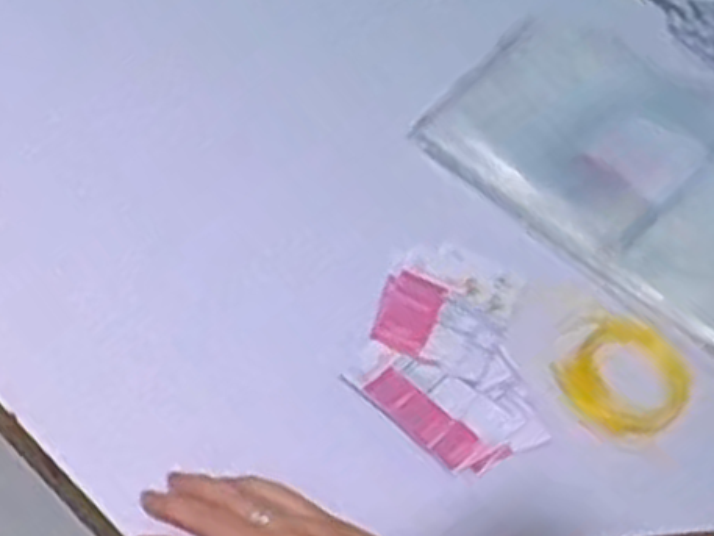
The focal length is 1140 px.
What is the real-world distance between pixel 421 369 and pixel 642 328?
14.5cm

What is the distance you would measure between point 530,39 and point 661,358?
26.7 cm

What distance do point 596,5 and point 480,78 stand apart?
0.504ft

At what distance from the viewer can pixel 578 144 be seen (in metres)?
0.79

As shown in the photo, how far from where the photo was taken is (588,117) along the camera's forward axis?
2.634 feet

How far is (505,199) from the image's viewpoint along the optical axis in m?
0.80

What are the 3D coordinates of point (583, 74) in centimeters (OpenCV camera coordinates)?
(16.0, -14.1, 84.9)

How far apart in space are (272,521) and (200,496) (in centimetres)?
4.9

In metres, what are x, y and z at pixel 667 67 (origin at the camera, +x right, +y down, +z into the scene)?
(0.224, -0.148, 0.871)

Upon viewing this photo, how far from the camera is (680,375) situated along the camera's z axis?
76.5cm

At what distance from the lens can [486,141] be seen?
31.27 inches

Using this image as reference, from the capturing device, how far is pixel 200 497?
2.196 feet

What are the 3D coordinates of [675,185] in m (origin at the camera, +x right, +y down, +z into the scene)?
(0.207, -0.057, 0.794)

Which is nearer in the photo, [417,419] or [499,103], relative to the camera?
[417,419]

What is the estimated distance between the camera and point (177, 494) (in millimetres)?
673

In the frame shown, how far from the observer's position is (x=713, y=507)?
29.36 inches

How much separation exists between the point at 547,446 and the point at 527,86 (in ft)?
0.82

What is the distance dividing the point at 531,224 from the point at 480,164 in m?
0.05

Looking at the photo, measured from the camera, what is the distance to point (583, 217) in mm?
782
